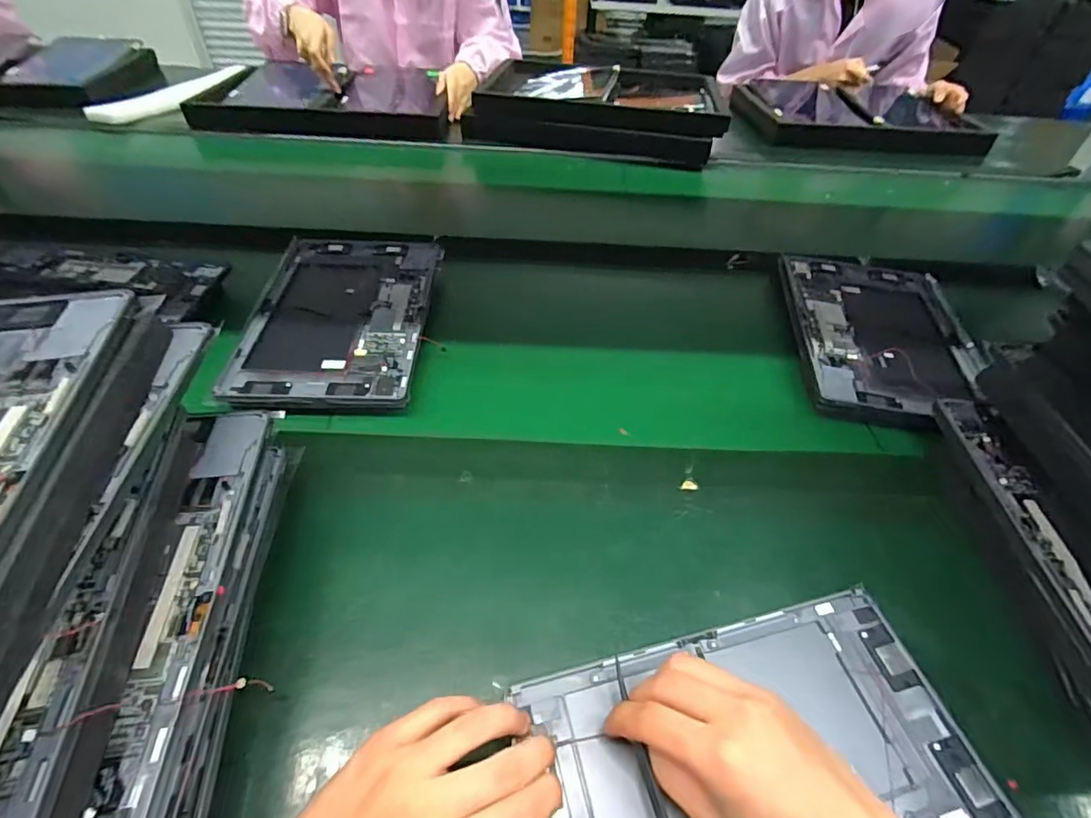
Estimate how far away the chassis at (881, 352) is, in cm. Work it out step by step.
Endpoints: (798, 350), (981, 350)
Real size ~ 20.0 cm
Size in the image = 981 - 798 = 183 px
Focal length ~ 510 px
Distance = focal length * real size / size in the image = 510 * 20.0 / 183 = 55.7 cm
